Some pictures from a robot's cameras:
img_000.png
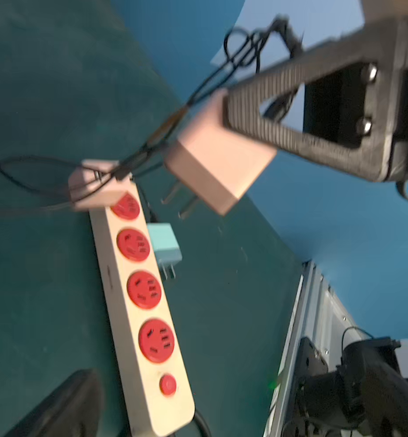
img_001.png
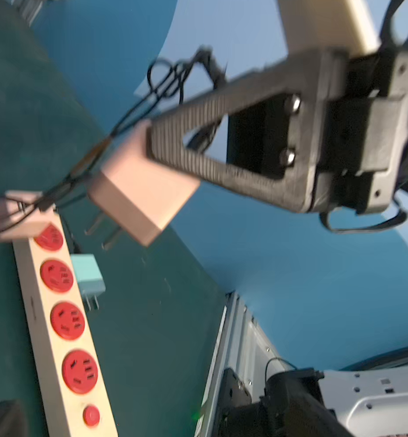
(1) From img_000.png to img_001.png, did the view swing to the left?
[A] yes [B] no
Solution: [B] no
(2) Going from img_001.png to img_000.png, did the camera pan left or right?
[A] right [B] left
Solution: [B] left
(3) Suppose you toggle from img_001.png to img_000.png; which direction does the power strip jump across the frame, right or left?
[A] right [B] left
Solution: [A] right
